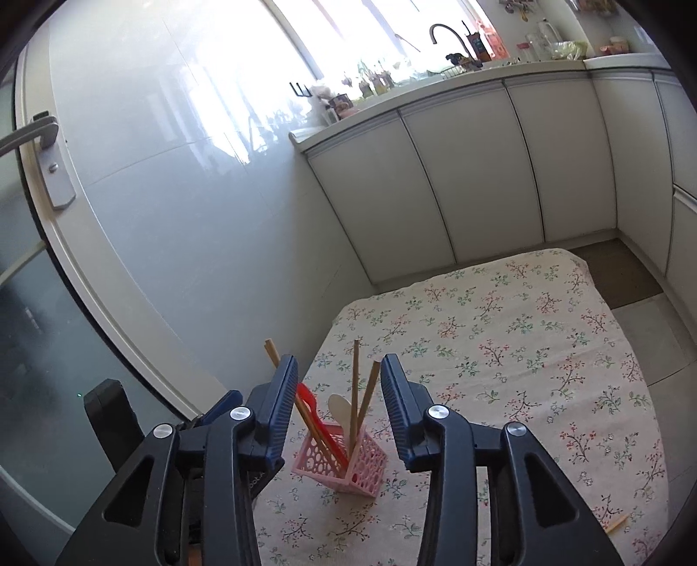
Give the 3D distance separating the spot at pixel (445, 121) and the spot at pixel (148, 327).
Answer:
around 97.5 centimetres
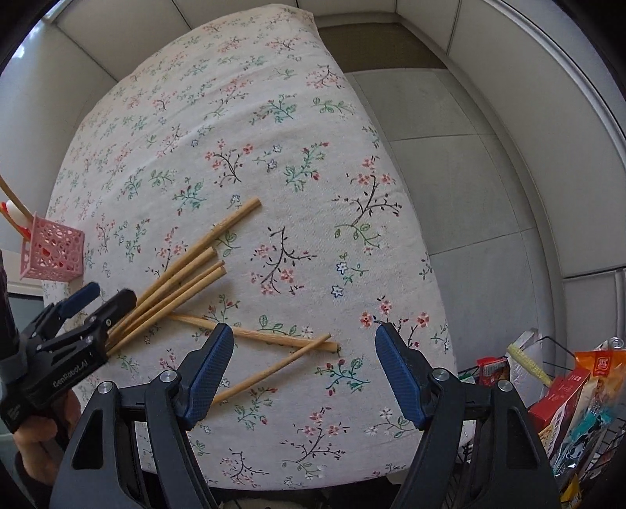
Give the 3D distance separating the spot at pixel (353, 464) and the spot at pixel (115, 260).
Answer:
around 33.9 centimetres
